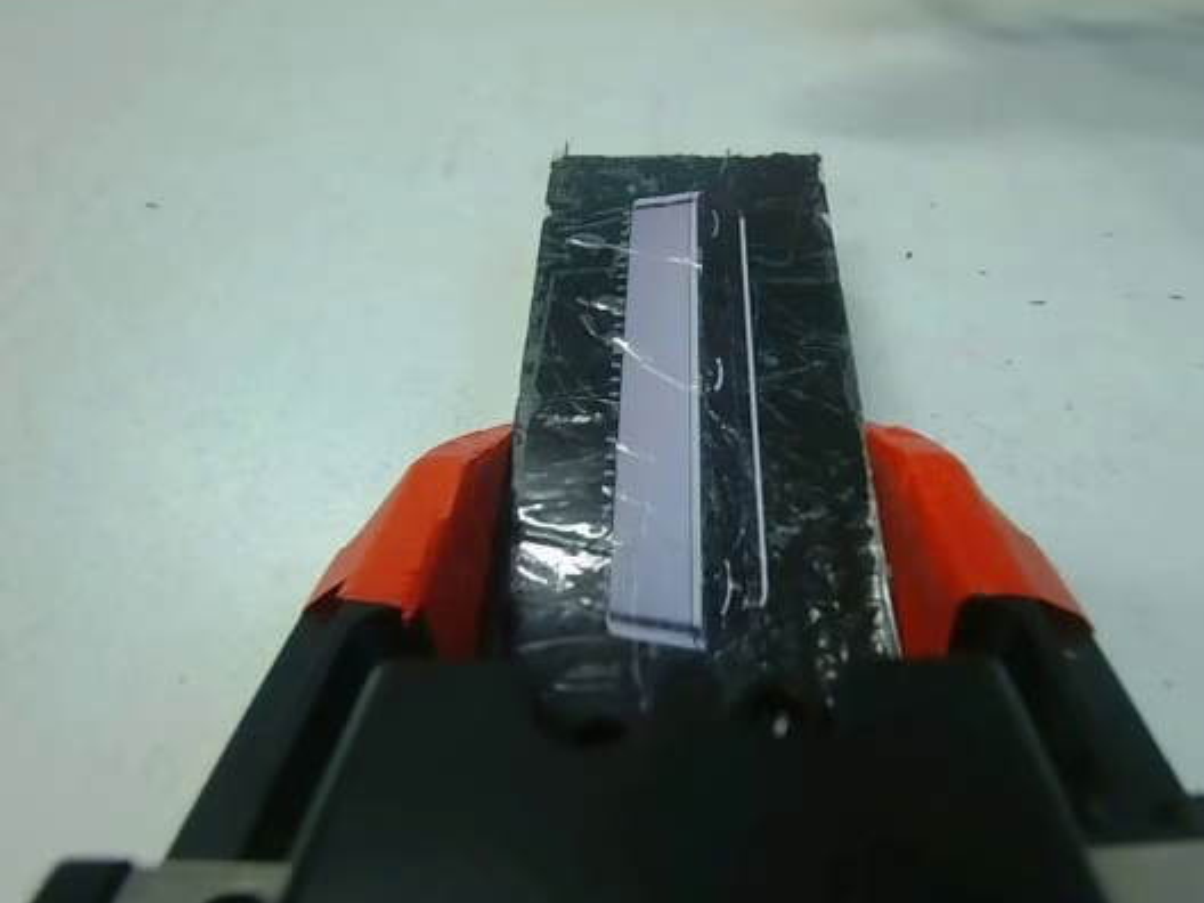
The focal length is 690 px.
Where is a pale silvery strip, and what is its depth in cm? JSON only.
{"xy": [664, 418], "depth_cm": 11.7}
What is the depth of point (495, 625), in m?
0.101
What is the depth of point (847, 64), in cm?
21.6
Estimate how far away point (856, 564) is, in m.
0.103
